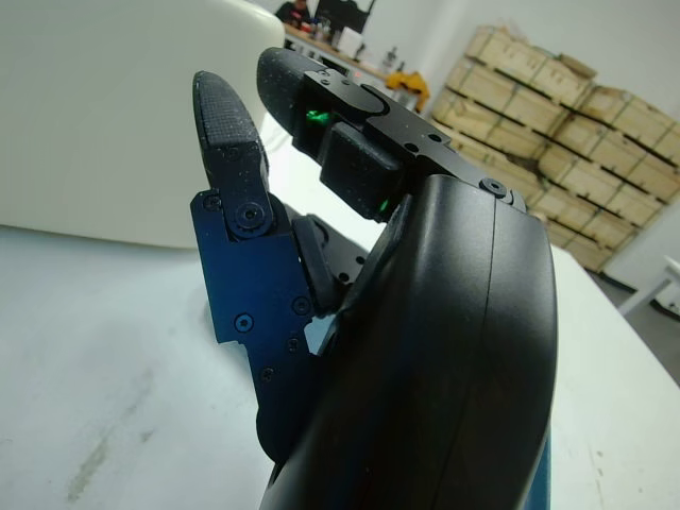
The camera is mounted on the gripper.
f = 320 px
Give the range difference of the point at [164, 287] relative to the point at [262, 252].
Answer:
~12.7 cm
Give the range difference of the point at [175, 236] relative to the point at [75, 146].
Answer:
~5.4 cm
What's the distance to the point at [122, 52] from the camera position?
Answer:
~15.4 cm
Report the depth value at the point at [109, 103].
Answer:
~16.7 cm
